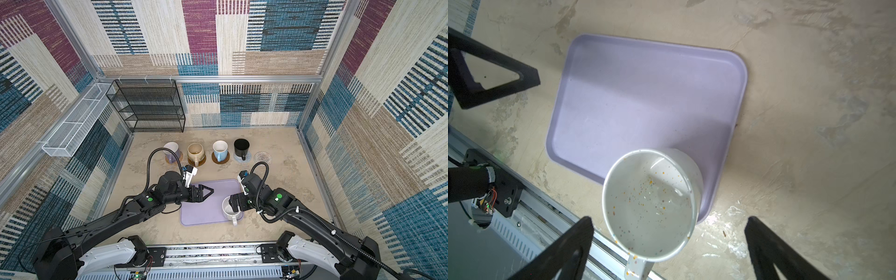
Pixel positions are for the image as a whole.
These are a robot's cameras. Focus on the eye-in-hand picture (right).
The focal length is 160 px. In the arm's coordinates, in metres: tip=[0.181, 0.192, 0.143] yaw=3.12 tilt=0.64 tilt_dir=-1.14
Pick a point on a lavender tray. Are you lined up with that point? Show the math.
Lavender tray: pixel (642, 97)
Going straight down, the gripper lands at: (696, 186)
Error right in the picture ≈ -0.082 m
Error up in the picture ≈ 0.125 m
Picture right, in the arm's axes = (cos(yaw), sin(yaw)) = (cos(3.12), sin(3.12)) = (-1.000, 0.022)
Picture up, in the arm's axes = (-sin(yaw), cos(yaw)) = (-0.022, -1.000)
Move = error right × picture right + error up × picture up = -0.082 × (-1.000, 0.022) + 0.125 × (-0.022, -1.000) = (0.079, -0.127) m
New position = tip + move = (0.181, 0.192) + (0.079, -0.127) = (0.260, 0.065) m
Length of the move = √(0.079² + (-0.127)²) = 0.150 m
Lined up (within 0.02 m)? 0.150 ≥ 0.02, so no
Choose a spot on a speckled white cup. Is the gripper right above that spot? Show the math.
Speckled white cup: pixel (648, 205)
Going straight down, the gripper lands at: (696, 186)
Error right in the picture ≈ -0.060 m
Error up in the picture ≈ -0.022 m
Picture right, in the arm's axes = (cos(yaw), sin(yaw)) = (cos(3.12), sin(3.12)) = (-1.000, 0.022)
Picture up, in the arm's axes = (-sin(yaw), cos(yaw)) = (-0.022, -1.000)
Move = error right × picture right + error up × picture up = -0.060 × (-1.000, 0.022) + (-0.022) × (-0.022, -1.000) = (0.060, 0.021) m
New position = tip + move = (0.181, 0.192) + (0.060, 0.021) = (0.241, 0.213) m
Length of the move = √(0.060² + 0.021²) = 0.064 m
Lined up (within 0.02 m)? 0.064 ≥ 0.02, so no
